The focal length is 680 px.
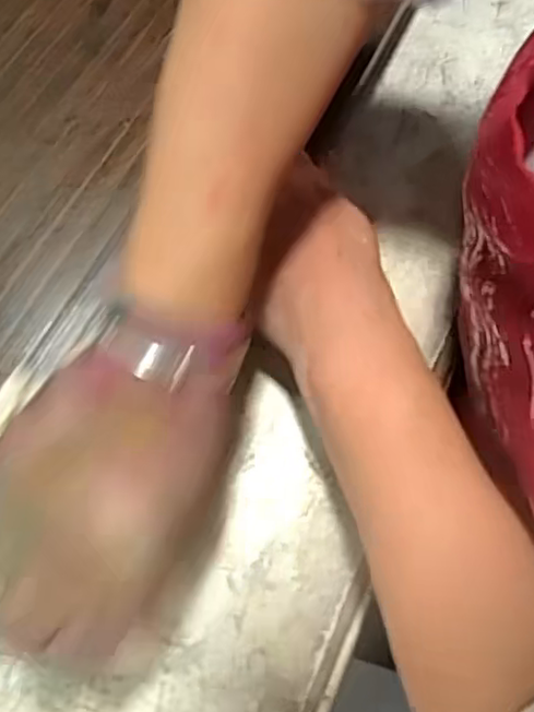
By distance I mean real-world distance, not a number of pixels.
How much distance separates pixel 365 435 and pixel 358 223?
10.7 cm

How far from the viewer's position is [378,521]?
0.967 ft

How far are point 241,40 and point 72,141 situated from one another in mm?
175

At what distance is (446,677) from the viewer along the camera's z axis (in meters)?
0.264

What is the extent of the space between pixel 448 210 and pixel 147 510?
266mm

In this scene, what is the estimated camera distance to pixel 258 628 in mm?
360

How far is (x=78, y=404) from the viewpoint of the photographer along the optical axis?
10.70 inches

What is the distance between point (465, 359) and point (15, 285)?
0.226 metres

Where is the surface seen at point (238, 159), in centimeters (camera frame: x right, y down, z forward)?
(-1.1, -7.8, 25.9)

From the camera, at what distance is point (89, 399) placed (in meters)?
0.272

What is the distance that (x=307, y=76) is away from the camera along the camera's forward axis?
24.9 cm

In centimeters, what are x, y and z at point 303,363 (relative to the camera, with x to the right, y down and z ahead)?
(1.5, -0.1, 33.0)

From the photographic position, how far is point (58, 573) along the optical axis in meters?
0.258

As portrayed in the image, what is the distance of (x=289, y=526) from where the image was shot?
37.2 cm

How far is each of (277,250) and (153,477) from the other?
12.9 cm

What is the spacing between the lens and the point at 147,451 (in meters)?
0.272

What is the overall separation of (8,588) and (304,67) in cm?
22.0

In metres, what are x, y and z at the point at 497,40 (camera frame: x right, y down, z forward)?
(0.166, -0.227, 0.473)
